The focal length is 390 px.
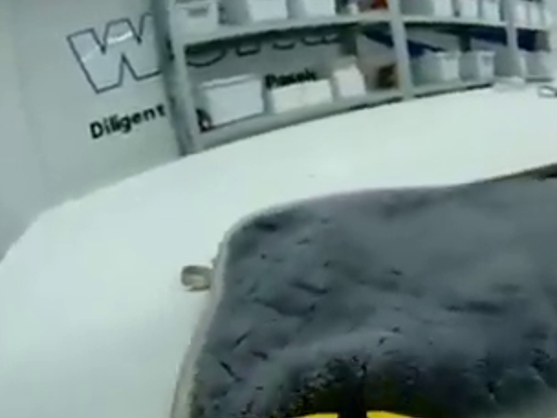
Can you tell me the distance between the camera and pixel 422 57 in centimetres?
291.4

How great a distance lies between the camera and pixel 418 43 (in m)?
3.084

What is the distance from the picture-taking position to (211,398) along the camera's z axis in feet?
0.413

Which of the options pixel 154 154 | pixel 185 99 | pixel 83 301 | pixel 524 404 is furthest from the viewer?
pixel 154 154

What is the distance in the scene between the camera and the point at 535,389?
0.102 meters

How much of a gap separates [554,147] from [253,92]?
6.934ft

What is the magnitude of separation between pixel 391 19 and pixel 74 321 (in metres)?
2.631

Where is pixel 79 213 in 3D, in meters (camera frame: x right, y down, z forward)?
(-0.397, 0.002, 0.700)

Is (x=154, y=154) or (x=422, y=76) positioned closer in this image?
(x=154, y=154)

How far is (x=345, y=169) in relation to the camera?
1.668 feet

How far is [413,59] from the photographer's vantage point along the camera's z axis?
2980 millimetres

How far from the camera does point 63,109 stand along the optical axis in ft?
7.126

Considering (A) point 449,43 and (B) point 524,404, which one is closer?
(B) point 524,404

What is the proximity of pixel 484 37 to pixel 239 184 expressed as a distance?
3762mm

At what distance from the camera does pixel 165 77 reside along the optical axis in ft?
7.818

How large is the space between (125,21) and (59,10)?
0.486 metres

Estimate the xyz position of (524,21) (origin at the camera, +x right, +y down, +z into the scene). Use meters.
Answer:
(2.435, -2.043, 3.091)
